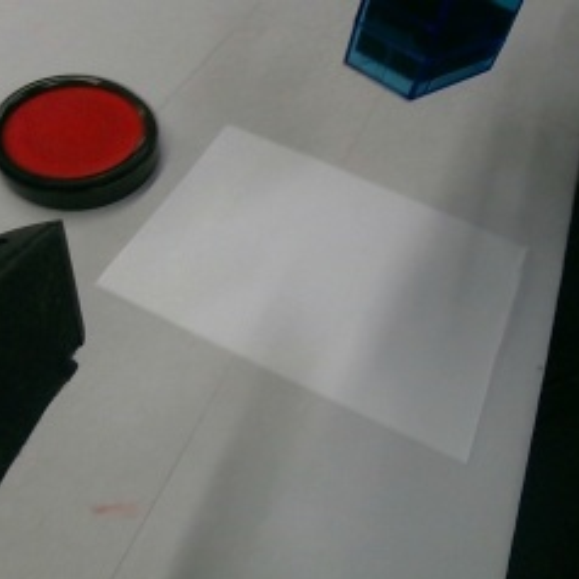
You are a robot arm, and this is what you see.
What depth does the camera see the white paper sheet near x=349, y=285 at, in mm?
Maybe 210 mm.
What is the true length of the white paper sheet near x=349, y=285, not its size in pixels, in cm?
14.7 cm or so.
